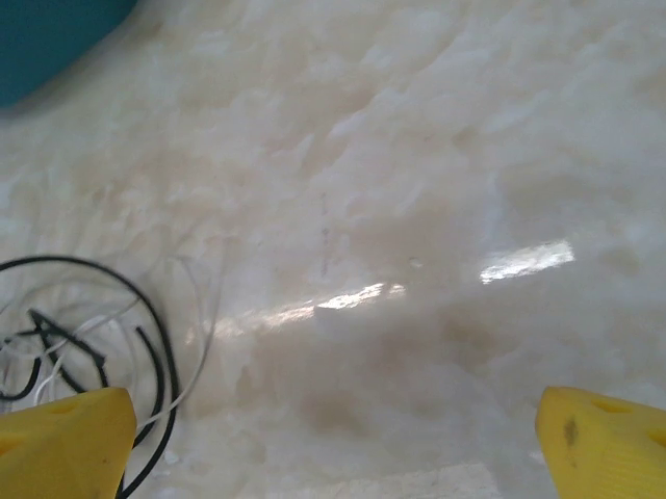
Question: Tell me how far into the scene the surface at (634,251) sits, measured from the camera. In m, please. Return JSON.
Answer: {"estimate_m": 0.160}

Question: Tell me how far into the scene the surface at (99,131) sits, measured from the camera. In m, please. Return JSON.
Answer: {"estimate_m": 0.216}

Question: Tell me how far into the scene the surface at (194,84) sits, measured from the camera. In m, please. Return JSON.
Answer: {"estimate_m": 0.205}

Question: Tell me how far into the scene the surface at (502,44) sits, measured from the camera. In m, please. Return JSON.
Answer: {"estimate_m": 0.175}

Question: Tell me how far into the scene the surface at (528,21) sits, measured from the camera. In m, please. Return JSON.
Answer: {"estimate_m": 0.173}

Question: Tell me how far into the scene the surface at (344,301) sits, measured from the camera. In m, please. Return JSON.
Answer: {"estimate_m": 0.184}

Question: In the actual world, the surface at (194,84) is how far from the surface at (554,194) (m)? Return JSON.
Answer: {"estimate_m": 0.176}

